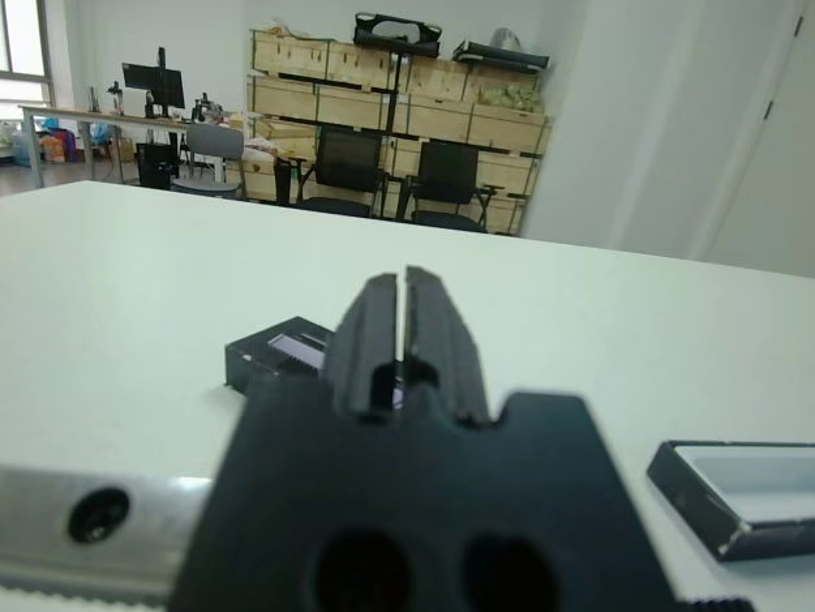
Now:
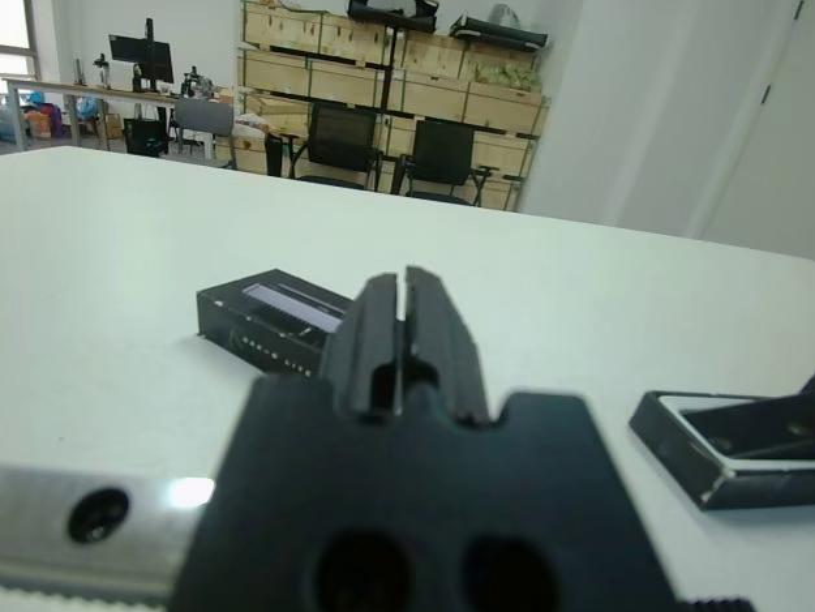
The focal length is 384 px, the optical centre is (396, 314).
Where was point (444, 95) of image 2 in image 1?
[448, 117]
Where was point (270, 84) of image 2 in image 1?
[279, 109]
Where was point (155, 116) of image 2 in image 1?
[167, 141]
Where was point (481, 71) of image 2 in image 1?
[484, 93]
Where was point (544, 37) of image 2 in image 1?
[545, 59]
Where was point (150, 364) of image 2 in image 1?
[181, 417]
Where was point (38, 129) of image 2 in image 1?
[52, 154]
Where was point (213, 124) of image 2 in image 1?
[223, 148]
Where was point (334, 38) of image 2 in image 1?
[340, 64]
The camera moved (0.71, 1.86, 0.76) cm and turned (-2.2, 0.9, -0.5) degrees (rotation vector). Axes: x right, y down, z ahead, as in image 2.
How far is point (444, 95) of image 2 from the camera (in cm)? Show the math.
In image 1: (448, 117)
Lens distortion: small
Without the rotation = (448, 117) rotated by (2.2, -0.9, 0.5) degrees = (445, 99)
Parallax in y = 99 - 95 = 4 px, too small to triangulate
Estimated depth ≈ 235.7 cm
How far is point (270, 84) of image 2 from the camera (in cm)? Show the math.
In image 1: (279, 109)
Lens distortion: small
Without the rotation = (279, 109) rotated by (2.2, -0.9, 0.5) degrees = (272, 87)
Parallax in y = 87 - 84 = 3 px, too small to triangulate
Estimated depth ≈ 240.6 cm
